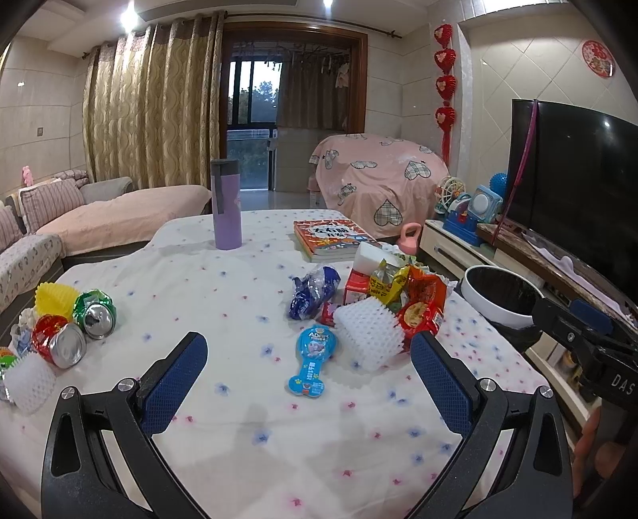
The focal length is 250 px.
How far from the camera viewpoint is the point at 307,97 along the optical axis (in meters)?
3.05

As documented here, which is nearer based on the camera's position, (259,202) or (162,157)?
(162,157)

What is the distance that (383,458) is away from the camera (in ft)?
0.51

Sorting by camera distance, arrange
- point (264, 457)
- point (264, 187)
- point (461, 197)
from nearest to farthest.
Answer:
point (264, 457) < point (461, 197) < point (264, 187)

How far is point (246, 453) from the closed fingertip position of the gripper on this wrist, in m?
0.14

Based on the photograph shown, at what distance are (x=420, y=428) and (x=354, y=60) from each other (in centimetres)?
292.8

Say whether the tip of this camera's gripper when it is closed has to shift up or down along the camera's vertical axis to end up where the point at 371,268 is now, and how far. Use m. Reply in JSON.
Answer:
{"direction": "up", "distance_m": 0.026}

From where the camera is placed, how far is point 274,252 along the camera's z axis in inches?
20.21

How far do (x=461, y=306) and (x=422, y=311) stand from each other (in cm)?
13.1

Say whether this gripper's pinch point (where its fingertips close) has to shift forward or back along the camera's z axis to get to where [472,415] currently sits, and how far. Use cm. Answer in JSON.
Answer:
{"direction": "back", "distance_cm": 7.8}

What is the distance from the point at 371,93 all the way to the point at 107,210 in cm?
257.0

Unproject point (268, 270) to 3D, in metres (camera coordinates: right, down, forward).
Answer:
(-0.069, 0.016, 0.444)

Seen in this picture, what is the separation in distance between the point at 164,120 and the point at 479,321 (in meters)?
2.55

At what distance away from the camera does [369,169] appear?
67.05 inches

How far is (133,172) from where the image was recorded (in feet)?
6.11

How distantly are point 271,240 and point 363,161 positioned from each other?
151.7 centimetres

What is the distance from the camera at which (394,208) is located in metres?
1.55

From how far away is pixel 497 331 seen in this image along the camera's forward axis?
0.29 meters

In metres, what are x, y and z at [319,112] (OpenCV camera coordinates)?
(0.200, -2.225, 3.182)

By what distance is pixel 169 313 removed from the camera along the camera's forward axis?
1.026 feet

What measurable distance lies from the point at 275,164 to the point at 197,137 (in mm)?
1729

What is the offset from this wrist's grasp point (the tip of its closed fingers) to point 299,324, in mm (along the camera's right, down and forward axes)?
(-9, 48, 191)

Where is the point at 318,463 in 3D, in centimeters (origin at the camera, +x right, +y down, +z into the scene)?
(1.0, 16.7, 15.4)

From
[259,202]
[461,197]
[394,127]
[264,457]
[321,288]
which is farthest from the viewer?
[259,202]

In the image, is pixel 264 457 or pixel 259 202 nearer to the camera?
pixel 264 457

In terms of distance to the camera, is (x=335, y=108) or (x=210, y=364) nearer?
(x=210, y=364)

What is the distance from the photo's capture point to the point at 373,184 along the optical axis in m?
1.60
